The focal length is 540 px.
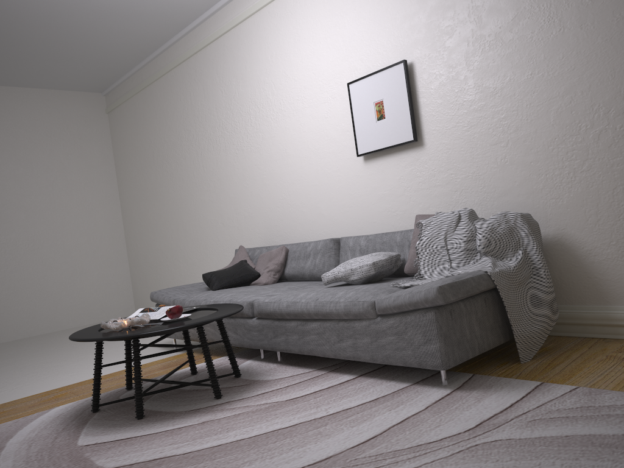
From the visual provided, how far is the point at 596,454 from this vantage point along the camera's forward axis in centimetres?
167

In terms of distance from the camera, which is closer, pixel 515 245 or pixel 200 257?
pixel 515 245

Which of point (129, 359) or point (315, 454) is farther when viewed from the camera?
point (129, 359)

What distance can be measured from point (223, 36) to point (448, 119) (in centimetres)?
287

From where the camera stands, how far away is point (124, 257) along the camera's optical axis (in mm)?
7743

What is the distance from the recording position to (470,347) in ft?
8.51

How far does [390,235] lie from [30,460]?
240 cm

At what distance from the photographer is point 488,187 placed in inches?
136

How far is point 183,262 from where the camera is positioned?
21.6 ft

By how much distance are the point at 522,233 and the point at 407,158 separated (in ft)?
3.89

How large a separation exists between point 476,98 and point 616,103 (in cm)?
85

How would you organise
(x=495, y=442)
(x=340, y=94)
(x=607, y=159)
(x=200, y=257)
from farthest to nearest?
(x=200, y=257) → (x=340, y=94) → (x=607, y=159) → (x=495, y=442)

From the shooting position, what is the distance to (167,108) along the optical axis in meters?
6.44

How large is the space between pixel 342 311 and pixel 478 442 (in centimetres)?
114

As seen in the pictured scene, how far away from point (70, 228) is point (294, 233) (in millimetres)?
3956

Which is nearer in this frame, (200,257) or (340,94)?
(340,94)

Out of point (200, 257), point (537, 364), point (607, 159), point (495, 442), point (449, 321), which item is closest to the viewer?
point (495, 442)

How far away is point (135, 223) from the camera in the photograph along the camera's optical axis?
7.46m

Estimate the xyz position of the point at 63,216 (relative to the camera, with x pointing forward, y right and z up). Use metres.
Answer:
(7.23, -3.62, 0.24)

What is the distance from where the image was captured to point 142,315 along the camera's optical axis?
9.97 ft

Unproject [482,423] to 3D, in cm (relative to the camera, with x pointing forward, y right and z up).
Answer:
(203, 56, -71)

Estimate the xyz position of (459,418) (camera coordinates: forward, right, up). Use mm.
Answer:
(2114, 492, -720)

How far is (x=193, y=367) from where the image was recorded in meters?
3.44
